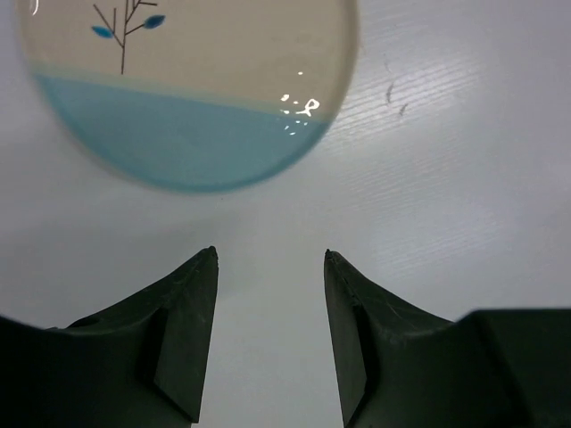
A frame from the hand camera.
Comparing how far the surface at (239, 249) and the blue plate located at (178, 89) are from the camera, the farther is the surface at (239, 249).
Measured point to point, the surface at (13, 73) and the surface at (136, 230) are twelve centimetres apart.
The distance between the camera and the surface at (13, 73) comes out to twenty-two centimetres.
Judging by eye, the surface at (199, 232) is twenty-six centimetres from the camera.
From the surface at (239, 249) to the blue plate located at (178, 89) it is twelve centimetres.
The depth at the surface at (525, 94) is twenty-six centimetres.
